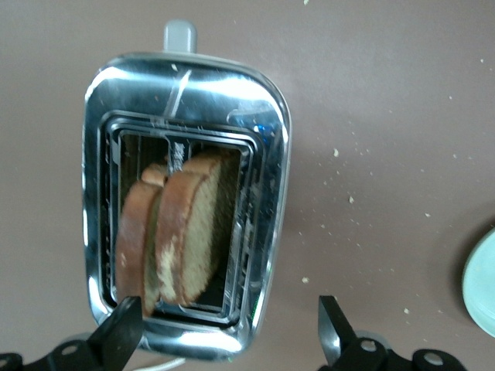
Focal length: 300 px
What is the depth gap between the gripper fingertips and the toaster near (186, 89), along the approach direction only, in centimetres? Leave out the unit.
4.3
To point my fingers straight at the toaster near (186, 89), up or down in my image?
up
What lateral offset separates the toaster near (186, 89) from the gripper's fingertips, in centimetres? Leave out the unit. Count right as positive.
-3.2
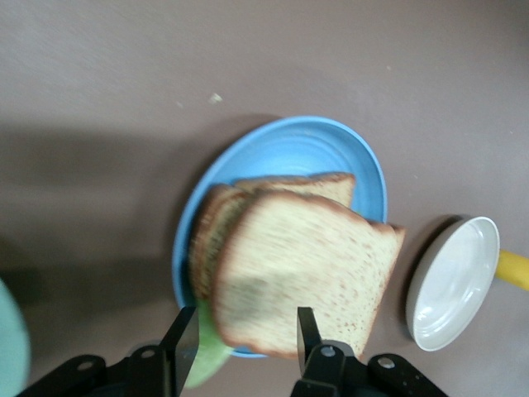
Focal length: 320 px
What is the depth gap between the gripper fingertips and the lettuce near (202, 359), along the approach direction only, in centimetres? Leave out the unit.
3.9
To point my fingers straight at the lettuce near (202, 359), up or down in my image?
down
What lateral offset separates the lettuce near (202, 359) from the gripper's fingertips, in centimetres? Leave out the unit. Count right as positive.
-3.2
